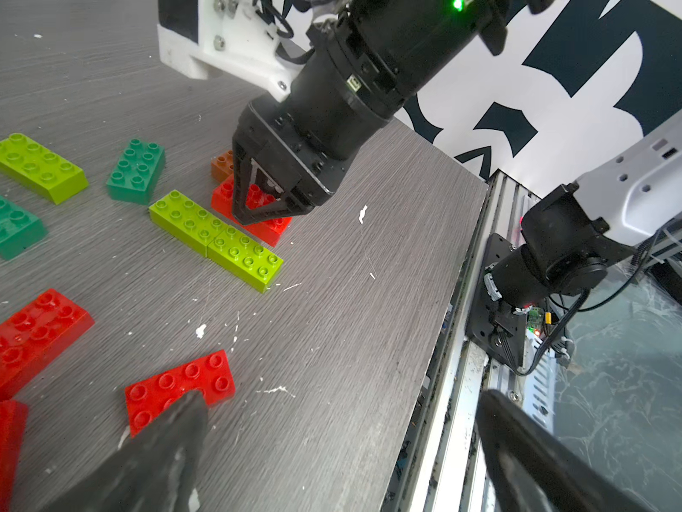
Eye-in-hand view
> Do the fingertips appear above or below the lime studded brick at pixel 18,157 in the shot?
In the shot, the fingertips are below the lime studded brick at pixel 18,157.
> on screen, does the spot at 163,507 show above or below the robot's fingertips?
The spot at 163,507 appears below the robot's fingertips in the image.
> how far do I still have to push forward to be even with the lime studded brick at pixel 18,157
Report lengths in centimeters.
18.5 cm or so.
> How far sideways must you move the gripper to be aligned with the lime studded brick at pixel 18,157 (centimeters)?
About 27.0 cm to the left, I think.
